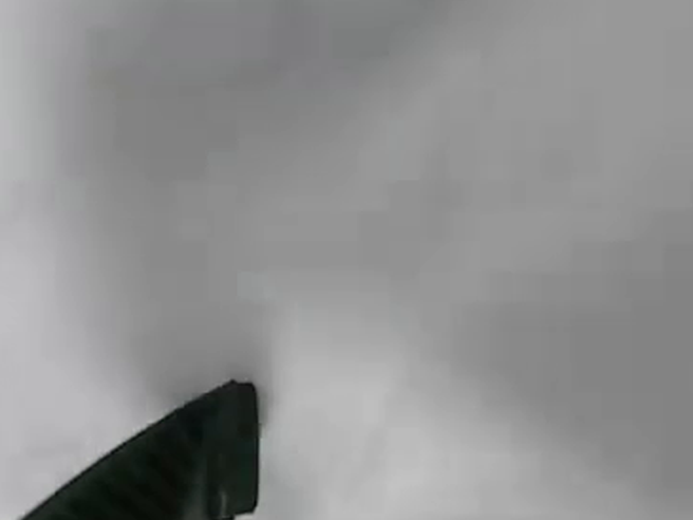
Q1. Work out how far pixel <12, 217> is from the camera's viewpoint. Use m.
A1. 0.132 m.

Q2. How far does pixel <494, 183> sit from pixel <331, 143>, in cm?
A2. 2.4 cm.

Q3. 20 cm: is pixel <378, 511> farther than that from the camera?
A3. Nope.

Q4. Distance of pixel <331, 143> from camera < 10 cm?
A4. Nope.

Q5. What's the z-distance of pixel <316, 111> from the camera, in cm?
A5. 12.1 cm.

